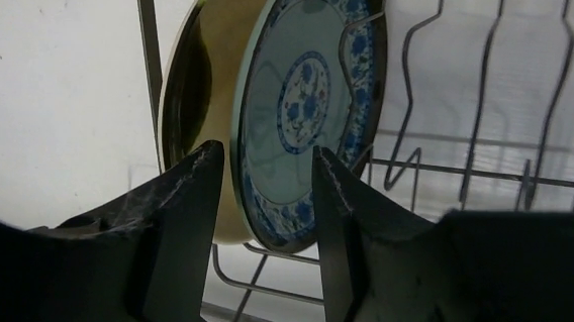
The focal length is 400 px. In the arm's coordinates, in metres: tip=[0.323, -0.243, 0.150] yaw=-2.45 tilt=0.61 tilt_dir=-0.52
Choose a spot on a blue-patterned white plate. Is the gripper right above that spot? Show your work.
Blue-patterned white plate: pixel (307, 100)
Going straight down, the gripper lands at: (289, 118)
Gap right in the picture ≈ 0.005 m
Gap up in the picture ≈ 0.004 m
Picture right, in the arm's axes = (cos(yaw), sin(yaw)) = (cos(-2.45), sin(-2.45)) = (-0.770, -0.638)
Picture up, in the arm's axes = (-sin(yaw), cos(yaw)) = (0.638, -0.770)
Move = gap right × picture right + gap up × picture up = 0.005 × (-0.770, -0.638) + 0.004 × (0.638, -0.770) = (-0.001, -0.006) m
New position = tip + move = (0.323, -0.243) + (-0.001, -0.006) = (0.322, -0.249) m
Length of the move = √((-0.001)² + (-0.006)²) = 0.006 m
Lined up (within 0.02 m)? 0.006 < 0.02, so yes
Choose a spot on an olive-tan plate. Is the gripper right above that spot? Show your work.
Olive-tan plate: pixel (204, 95)
Going straight down, the gripper lands at: (289, 118)
Gap right in the picture ≈ -0.027 m
Gap up in the picture ≈ 0.019 m
Picture right, in the arm's axes = (cos(yaw), sin(yaw)) = (cos(-2.45), sin(-2.45)) = (-0.770, -0.638)
Picture up, in the arm's axes = (-sin(yaw), cos(yaw)) = (0.638, -0.770)
Move = gap right × picture right + gap up × picture up = -0.027 × (-0.770, -0.638) + 0.019 × (0.638, -0.770) = (0.033, 0.003) m
New position = tip + move = (0.323, -0.243) + (0.033, 0.003) = (0.356, -0.240) m
Length of the move = √(0.033² + 0.003²) = 0.033 m
Lined up (within 0.02 m)? 0.033 ≥ 0.02, so no
